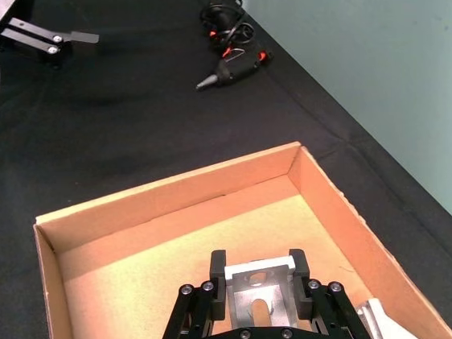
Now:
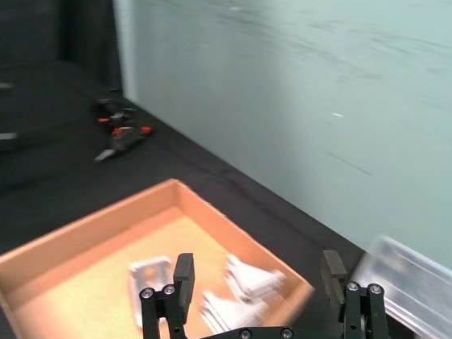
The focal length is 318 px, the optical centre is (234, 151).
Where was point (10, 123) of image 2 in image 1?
[106, 17]
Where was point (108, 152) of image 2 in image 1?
[212, 79]
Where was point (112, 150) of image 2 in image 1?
[216, 77]
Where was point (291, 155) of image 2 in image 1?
[431, 127]
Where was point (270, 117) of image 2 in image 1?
[418, 70]
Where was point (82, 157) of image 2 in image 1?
[179, 78]
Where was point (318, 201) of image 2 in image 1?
[447, 193]
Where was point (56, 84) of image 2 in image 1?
out of view
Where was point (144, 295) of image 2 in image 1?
on the gripper
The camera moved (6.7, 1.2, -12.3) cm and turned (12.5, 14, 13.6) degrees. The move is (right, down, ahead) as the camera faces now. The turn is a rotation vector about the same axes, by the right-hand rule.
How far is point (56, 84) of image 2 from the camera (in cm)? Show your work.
In image 1: out of view, so can't triangulate
Depth by eye ≈ 65.2 cm
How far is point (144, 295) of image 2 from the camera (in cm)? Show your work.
In image 1: it moves with the camera, so can't triangulate
Depth by eye ≈ 13.3 cm
